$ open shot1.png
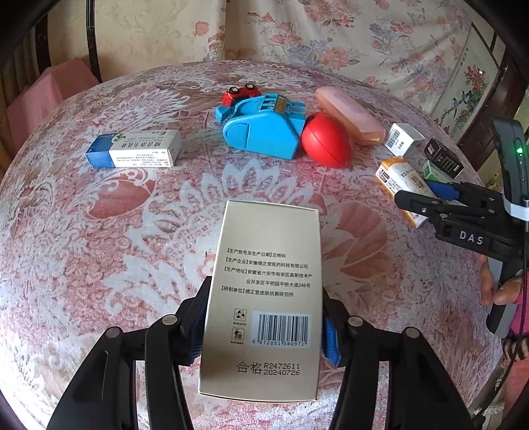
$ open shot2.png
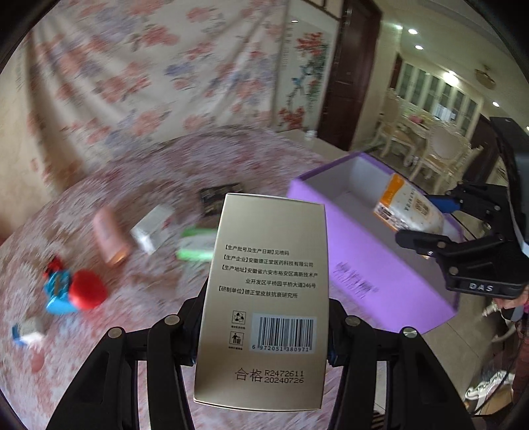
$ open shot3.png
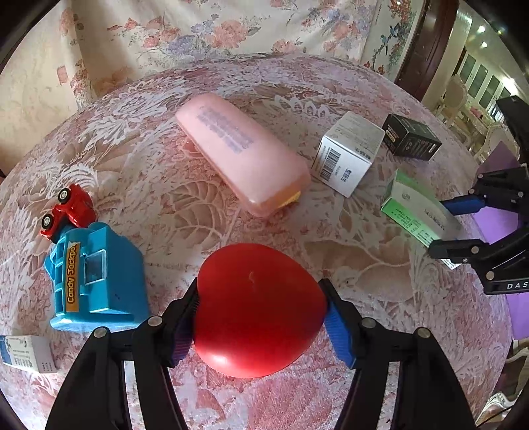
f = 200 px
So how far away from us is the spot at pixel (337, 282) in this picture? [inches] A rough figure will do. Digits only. 5
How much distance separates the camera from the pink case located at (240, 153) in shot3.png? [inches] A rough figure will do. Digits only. 5
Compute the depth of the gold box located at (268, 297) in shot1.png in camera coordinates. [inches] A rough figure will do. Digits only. 3
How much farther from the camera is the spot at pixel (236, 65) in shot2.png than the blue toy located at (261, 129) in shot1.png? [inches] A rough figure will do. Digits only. 21
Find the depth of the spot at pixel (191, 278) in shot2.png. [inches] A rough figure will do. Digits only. 11
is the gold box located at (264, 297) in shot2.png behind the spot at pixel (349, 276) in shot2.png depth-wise No.
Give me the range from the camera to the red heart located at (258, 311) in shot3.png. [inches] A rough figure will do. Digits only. 3
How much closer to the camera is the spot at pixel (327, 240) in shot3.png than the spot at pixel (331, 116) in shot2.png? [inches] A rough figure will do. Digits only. 62
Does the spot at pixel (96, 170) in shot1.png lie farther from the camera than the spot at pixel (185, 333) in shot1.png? Yes.
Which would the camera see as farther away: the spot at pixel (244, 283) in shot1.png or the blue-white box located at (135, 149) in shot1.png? blue-white box located at (135, 149) in shot1.png
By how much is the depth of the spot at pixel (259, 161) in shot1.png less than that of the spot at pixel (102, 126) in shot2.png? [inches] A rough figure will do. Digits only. 12
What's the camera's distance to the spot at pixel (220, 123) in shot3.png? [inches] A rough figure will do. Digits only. 5
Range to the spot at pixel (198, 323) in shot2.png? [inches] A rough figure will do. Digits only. 3
